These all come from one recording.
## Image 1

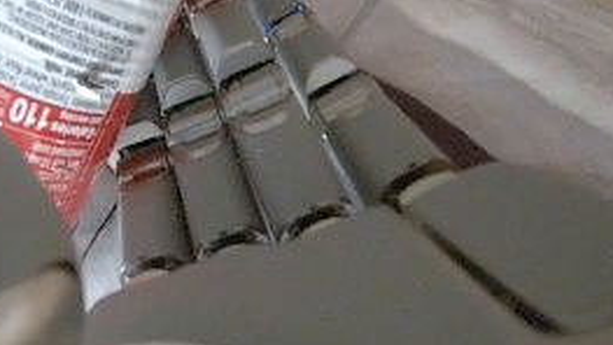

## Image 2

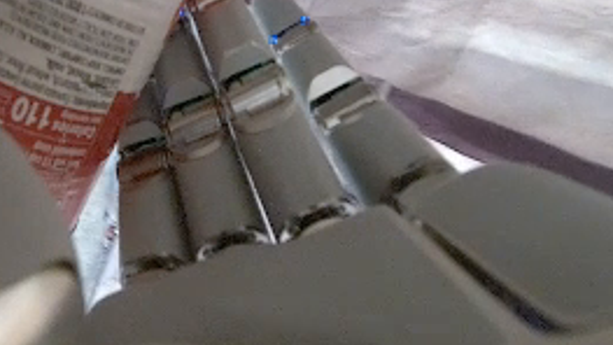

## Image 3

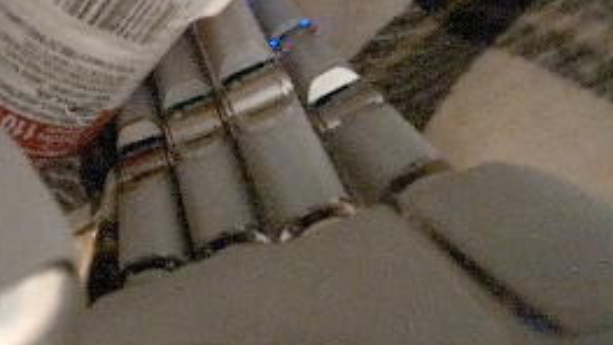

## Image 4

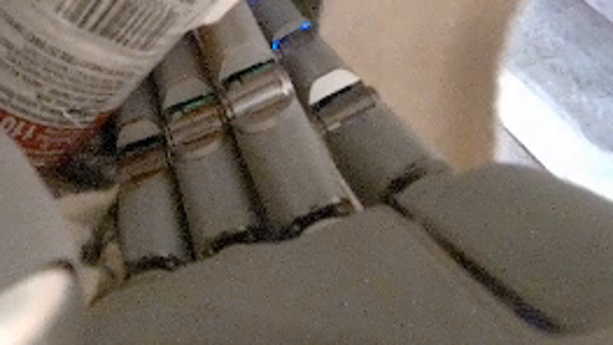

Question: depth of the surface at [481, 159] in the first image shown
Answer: about 19.8 inches

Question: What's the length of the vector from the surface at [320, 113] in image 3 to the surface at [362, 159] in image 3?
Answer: about 0.6 inches

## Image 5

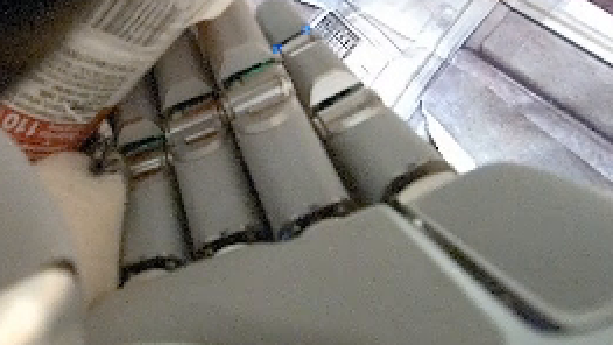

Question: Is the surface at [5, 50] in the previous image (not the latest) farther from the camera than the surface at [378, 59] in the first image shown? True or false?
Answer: false

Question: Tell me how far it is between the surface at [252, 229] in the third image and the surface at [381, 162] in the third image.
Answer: about 1.0 inches

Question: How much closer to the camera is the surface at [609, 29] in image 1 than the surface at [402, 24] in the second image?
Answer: 5.2 inches

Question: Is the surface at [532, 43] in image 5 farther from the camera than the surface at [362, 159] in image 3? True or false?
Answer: true

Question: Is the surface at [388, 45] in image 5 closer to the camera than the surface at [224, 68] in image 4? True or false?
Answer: false

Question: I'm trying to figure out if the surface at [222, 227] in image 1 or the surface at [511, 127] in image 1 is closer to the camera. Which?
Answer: the surface at [222, 227] in image 1

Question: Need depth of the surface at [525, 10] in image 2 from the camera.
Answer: about 22.1 inches

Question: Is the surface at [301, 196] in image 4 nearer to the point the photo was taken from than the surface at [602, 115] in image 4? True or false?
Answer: true

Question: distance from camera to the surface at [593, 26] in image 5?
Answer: about 22.5 inches

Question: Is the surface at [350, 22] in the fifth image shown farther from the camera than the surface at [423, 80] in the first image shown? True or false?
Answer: true

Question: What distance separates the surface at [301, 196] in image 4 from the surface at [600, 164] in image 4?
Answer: about 16.0 inches

